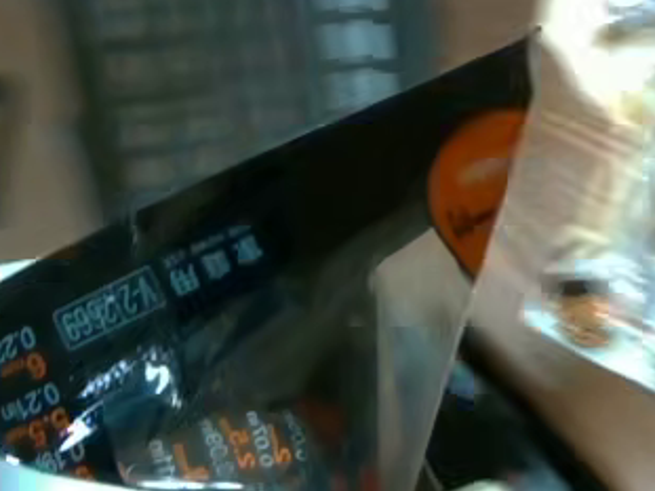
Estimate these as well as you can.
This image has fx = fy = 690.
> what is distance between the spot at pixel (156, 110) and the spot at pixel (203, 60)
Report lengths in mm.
47 millimetres.
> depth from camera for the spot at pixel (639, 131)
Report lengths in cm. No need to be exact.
29 centimetres.
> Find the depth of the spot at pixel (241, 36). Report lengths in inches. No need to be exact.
19 inches.
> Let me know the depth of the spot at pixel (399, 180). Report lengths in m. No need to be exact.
0.09 metres.
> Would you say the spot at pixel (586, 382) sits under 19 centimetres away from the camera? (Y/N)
N.
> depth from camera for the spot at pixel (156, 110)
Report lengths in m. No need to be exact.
0.47 metres.
